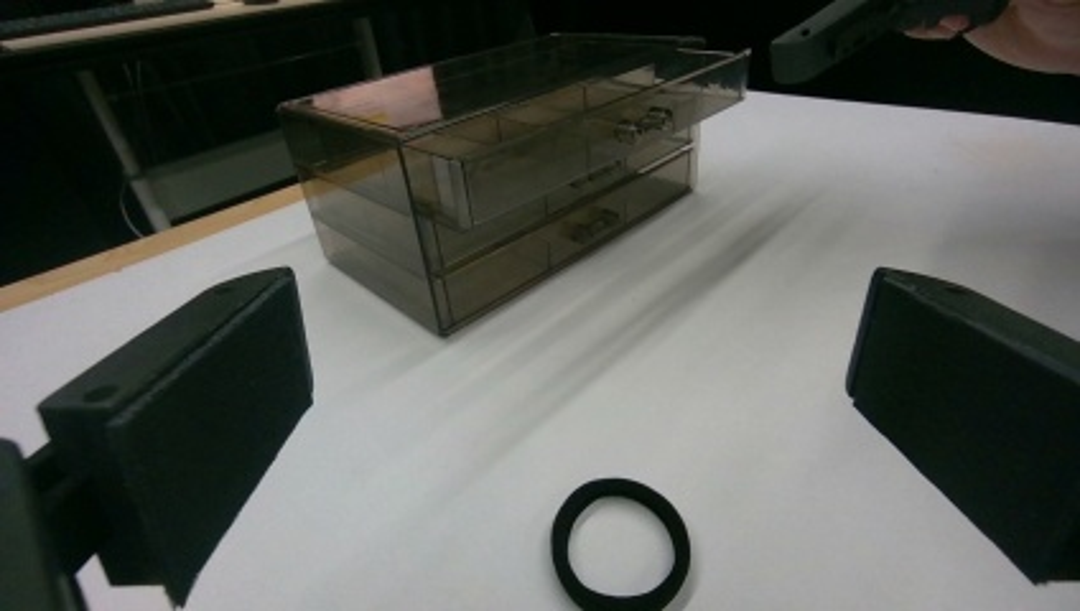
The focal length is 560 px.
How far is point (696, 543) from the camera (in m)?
0.18
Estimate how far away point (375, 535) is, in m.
0.20
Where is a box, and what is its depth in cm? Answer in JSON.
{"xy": [482, 161], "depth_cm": 26.4}
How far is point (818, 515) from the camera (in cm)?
18.8
